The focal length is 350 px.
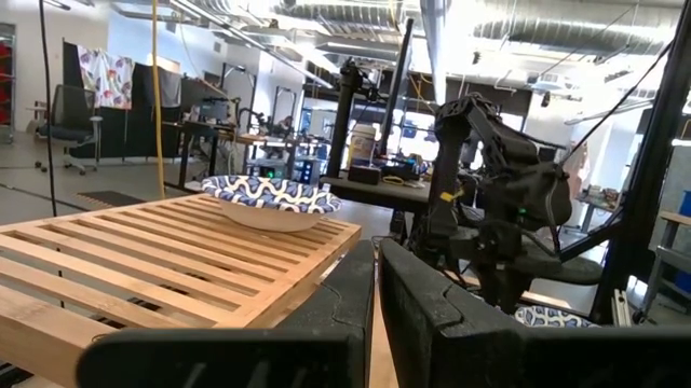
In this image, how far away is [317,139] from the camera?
464.6cm

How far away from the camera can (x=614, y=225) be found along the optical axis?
680 mm

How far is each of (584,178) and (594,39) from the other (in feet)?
5.441

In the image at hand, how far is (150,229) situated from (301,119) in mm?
4506

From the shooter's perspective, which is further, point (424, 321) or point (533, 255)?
point (533, 255)

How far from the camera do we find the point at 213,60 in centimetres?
457.2

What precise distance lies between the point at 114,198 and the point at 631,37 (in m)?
5.086

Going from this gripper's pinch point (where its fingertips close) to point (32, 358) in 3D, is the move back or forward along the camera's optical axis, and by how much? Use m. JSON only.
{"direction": "forward", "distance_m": 0.081}

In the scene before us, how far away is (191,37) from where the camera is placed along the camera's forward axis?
449.4 centimetres

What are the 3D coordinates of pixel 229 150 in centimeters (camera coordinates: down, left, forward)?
(-51.4, 130.2, 382.0)

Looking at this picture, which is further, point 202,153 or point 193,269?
point 202,153

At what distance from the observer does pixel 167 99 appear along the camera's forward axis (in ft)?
11.951

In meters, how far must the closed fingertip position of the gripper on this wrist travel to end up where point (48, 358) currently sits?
0.202

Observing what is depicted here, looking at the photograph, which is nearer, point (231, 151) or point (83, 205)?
point (83, 205)

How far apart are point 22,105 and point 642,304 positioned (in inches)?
259.14

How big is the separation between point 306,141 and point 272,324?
4.428 metres

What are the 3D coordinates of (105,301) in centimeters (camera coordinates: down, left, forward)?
(6.7, 15.7, 22.3)

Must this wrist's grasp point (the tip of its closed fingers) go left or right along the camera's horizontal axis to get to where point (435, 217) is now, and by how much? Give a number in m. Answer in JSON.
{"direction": "right", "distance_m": 0.177}

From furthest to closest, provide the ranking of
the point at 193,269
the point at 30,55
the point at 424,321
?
the point at 30,55
the point at 193,269
the point at 424,321

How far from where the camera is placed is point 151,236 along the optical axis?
34.1 cm

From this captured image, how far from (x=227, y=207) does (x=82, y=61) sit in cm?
447.2

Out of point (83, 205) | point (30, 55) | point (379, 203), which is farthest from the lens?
point (30, 55)

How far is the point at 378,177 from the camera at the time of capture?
1245 millimetres

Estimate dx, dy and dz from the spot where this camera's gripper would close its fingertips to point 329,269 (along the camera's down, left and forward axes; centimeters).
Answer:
(7.6, 3.4, 34.5)

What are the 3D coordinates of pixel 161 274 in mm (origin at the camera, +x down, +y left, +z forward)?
(60, 146, 271)

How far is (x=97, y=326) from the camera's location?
19.9 centimetres

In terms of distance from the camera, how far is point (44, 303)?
8.29 inches
